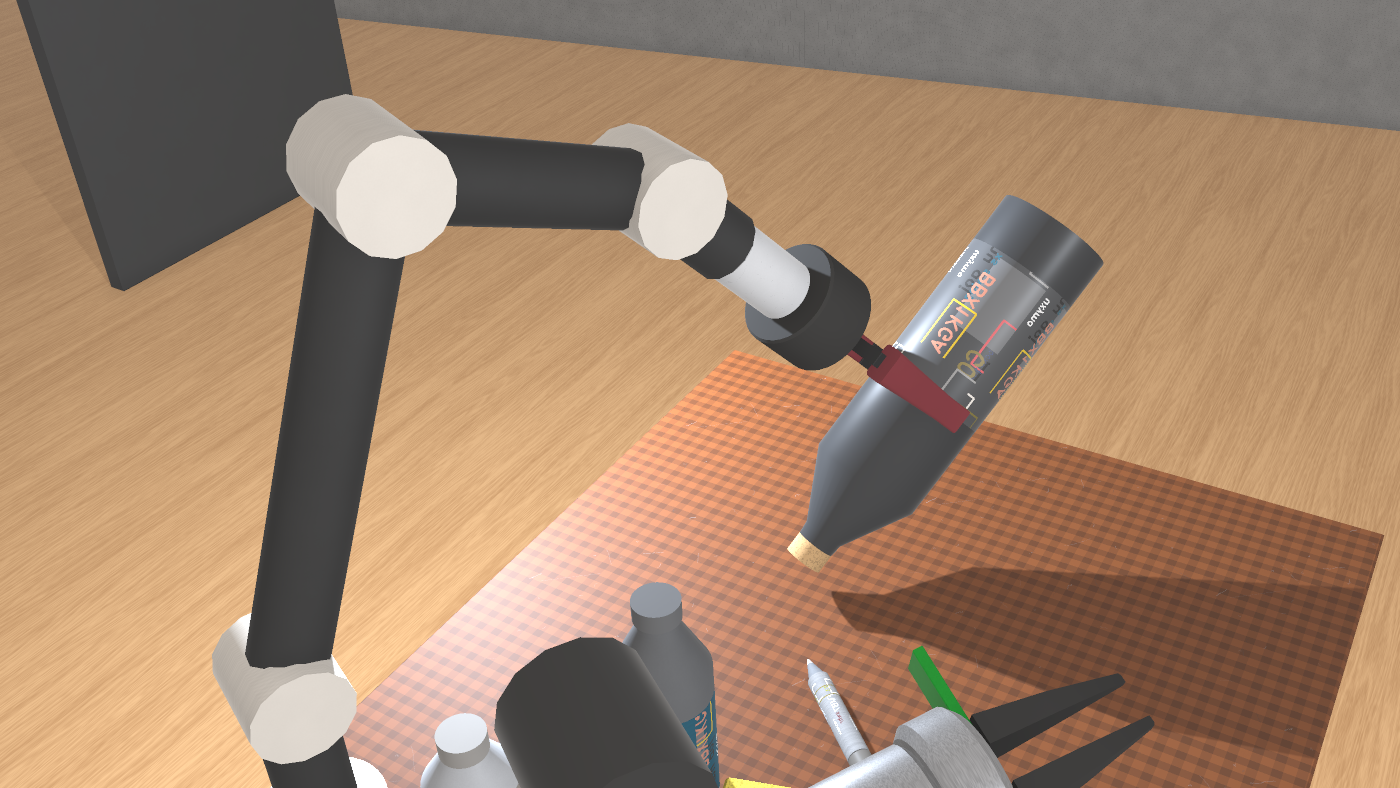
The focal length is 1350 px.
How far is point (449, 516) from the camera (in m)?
2.255
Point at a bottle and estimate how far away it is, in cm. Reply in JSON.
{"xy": [961, 358], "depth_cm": 96.8}
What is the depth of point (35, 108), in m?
3.905
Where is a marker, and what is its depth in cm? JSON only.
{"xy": [837, 715], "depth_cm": 91.4}
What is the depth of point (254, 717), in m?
0.743
